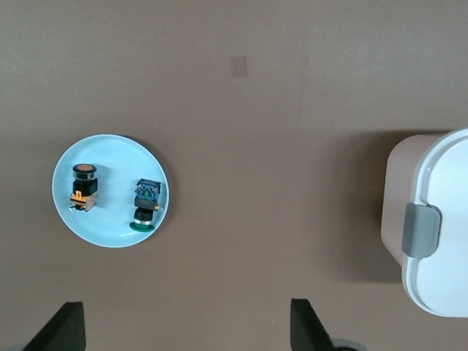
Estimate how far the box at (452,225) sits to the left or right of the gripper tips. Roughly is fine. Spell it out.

eleven inches right

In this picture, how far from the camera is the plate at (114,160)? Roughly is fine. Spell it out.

twenty-two inches

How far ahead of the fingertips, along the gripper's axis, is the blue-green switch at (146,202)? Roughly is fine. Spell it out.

fifteen inches

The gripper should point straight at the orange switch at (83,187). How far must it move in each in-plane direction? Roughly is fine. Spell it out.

seven inches left, then zero inches up

